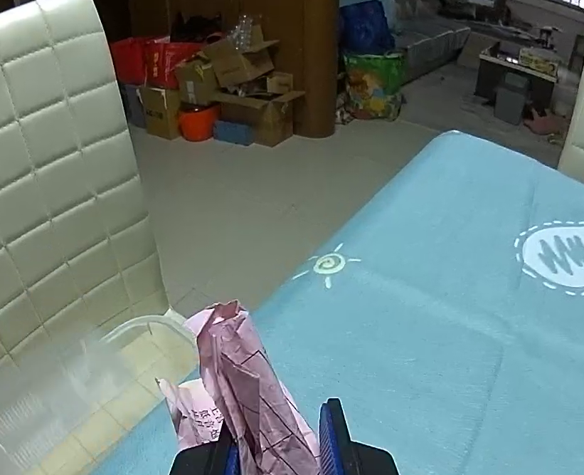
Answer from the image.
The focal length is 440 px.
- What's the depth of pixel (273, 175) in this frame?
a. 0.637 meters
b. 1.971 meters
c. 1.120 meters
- b. 1.971 meters
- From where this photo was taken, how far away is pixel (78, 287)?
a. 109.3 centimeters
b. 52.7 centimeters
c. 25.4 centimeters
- b. 52.7 centimeters
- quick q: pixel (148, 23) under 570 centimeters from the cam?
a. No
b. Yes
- b. Yes
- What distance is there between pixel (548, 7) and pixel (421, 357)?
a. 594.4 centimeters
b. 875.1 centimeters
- a. 594.4 centimeters
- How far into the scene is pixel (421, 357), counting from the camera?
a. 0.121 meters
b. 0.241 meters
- b. 0.241 meters
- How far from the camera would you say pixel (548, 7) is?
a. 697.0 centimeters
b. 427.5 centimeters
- b. 427.5 centimeters
